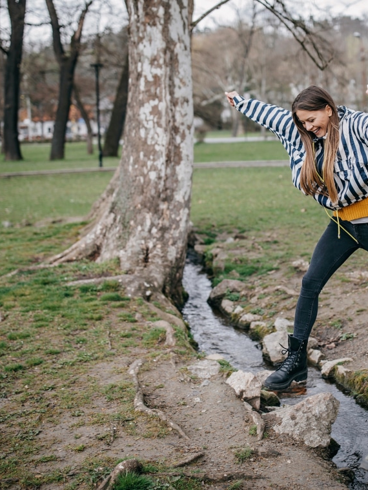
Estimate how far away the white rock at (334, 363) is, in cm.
559.8
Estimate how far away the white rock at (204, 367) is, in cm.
522.7
